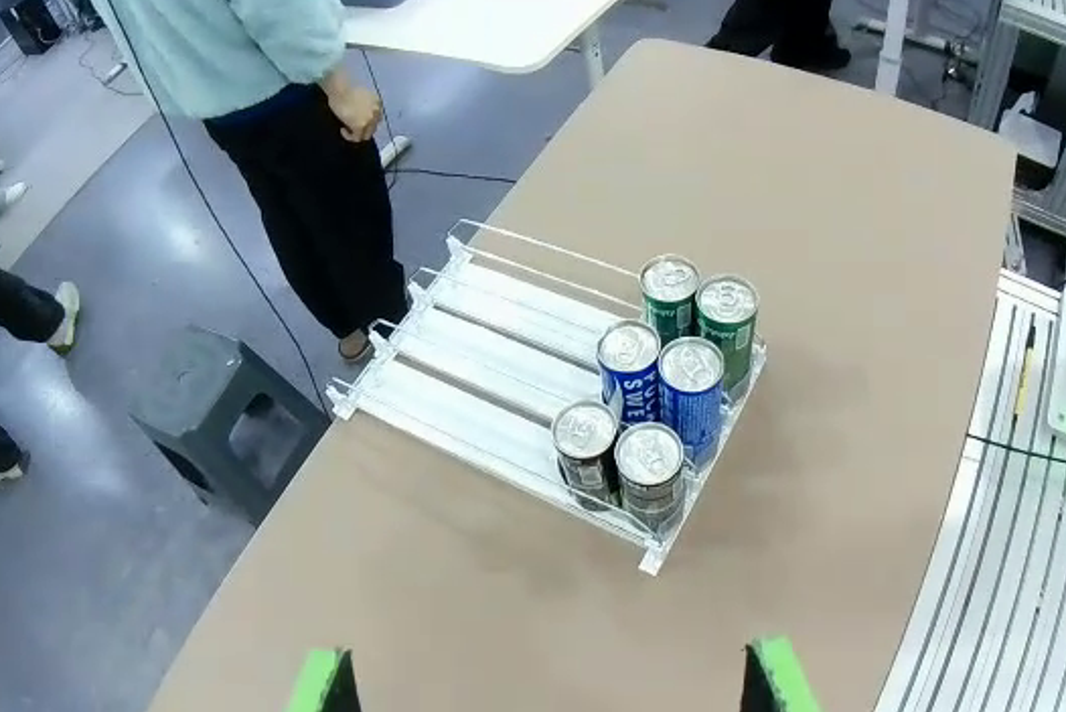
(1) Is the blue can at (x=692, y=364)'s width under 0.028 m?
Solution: No.
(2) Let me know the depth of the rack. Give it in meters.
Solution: 0.764 m.
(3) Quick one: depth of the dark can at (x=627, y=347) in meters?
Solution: 0.576 m.
